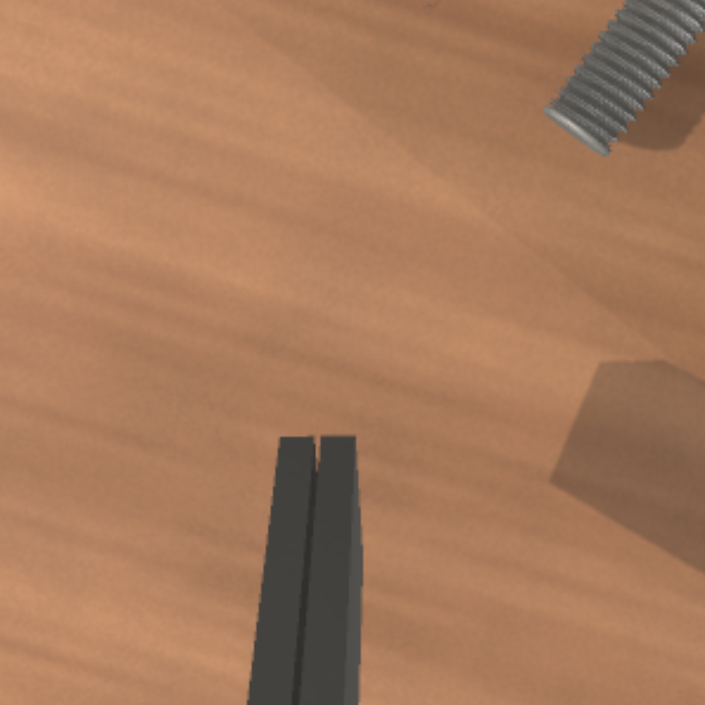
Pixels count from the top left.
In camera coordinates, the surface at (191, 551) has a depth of 0.165 m.
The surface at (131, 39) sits 0.152 m from the camera.
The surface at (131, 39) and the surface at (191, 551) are 0.067 m apart.
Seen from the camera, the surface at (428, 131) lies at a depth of 0.153 m.
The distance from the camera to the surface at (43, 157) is 0.155 m.
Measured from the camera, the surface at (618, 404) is 0.160 m away.
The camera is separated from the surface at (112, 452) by 0.163 m.
